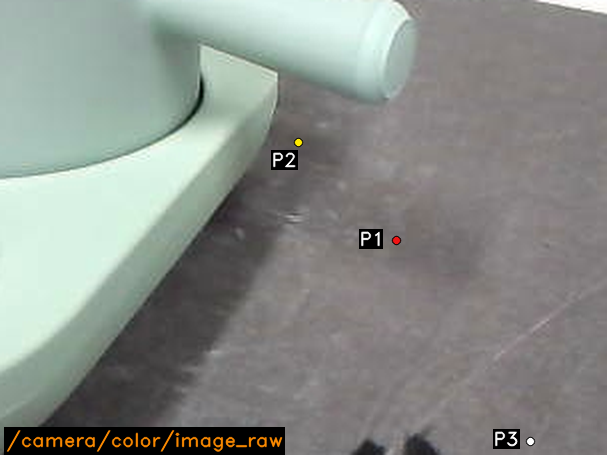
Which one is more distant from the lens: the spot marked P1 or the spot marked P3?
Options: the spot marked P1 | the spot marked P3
the spot marked P1
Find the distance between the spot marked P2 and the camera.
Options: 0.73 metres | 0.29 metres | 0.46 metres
0.46 metres
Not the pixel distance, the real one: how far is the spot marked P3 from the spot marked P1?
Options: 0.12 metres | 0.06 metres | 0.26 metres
0.12 metres
